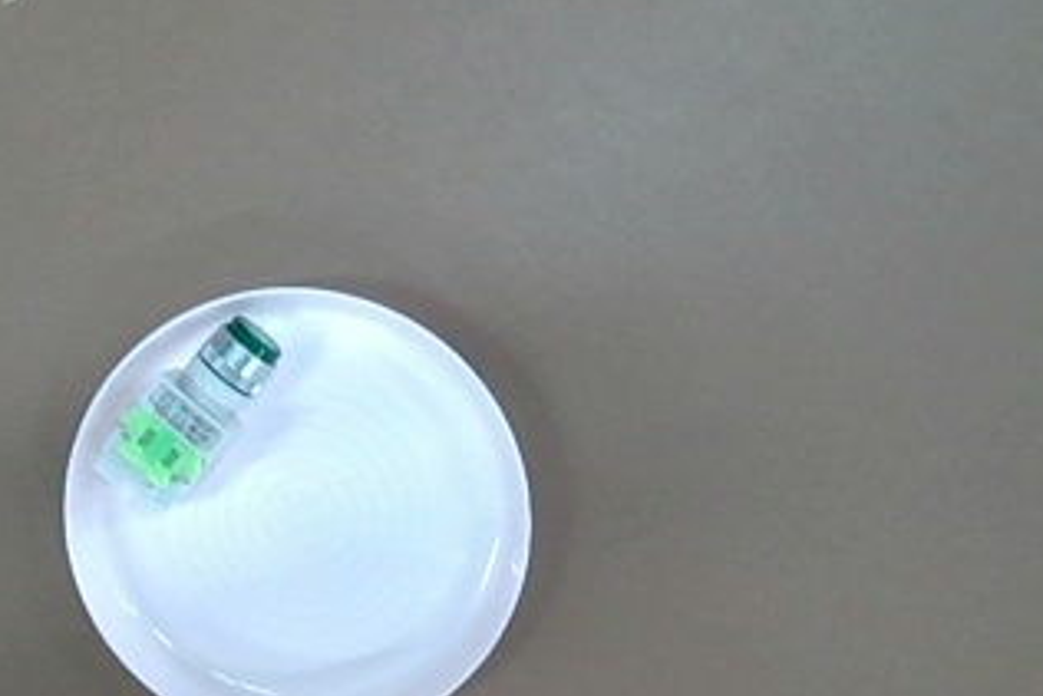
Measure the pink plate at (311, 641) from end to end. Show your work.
Real span ≈ 18.5 cm
Opposite edges: (131, 350), (464, 684)
Span in pixels = √((464 − 131)² + (684 − 350)²) = 472 px
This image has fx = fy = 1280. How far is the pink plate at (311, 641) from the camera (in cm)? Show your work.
Distance from the camera = focal length × real span / span in pixels = 1280 × 18.5 / 472 = 50.2 cm
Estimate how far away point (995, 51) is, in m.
0.467
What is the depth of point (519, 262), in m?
0.491
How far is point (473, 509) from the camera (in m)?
0.508
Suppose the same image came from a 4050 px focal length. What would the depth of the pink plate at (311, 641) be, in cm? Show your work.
Distance from the camera = focal length × real span / span in pixels = 4050 × 18.5 / 472 = 158.7 cm
